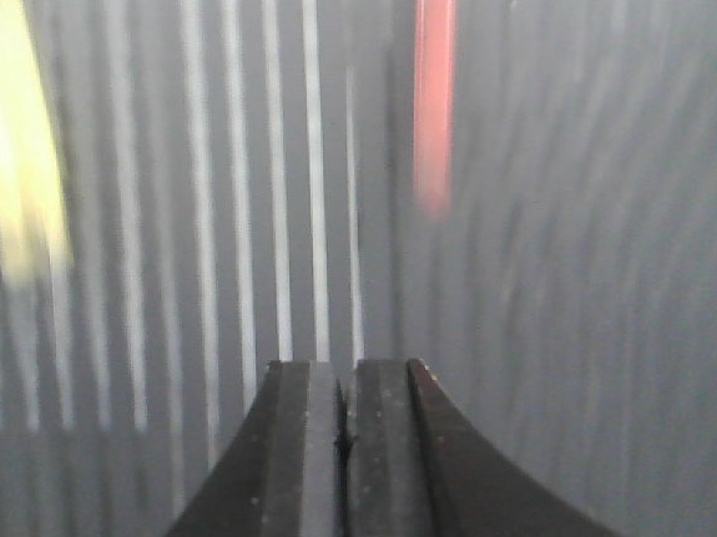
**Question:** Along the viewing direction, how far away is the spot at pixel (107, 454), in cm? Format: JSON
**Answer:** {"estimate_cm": 28.6}

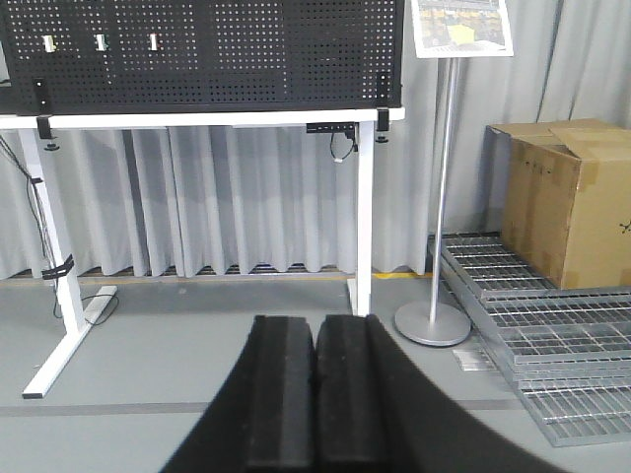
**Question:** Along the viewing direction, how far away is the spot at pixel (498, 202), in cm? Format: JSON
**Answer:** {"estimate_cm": 223.3}

